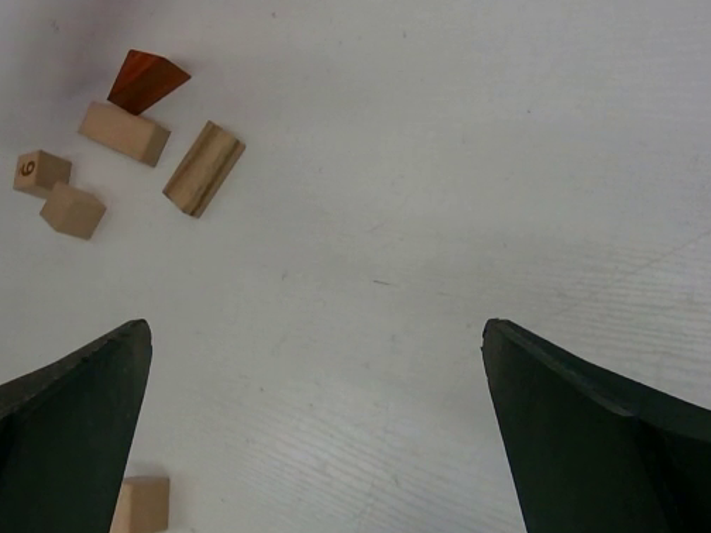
Operator: Drag the lone cube at pixel (143, 509) horizontally toward the nearest side edge of the frame. Which of its sides is at the front, left or right?
Robot: left
Operator: With a dark bar growing down from the image's top, would the slabs at pixel (123, 131) stay uncovered longer than the lone cube at pixel (143, 509)?
Robot: no
Operator: Turning the photo upside down by spinning it 180 degrees, on which side would the slabs at pixel (123, 131) appear, right or left?
Robot: right
Operator: To drag the lone cube at pixel (143, 509) toward the centre of the photo, which way should it be pulled, right or left?
Robot: right
Operator: From the camera's view, does the wedge at pixel (147, 79) add to the count of things on the gripper's left side?
Robot: yes
Operator: Trimming the picture strip by strip from its bottom, does the lone cube at pixel (143, 509) survive longer than the slabs at pixel (123, 131)?
Robot: no
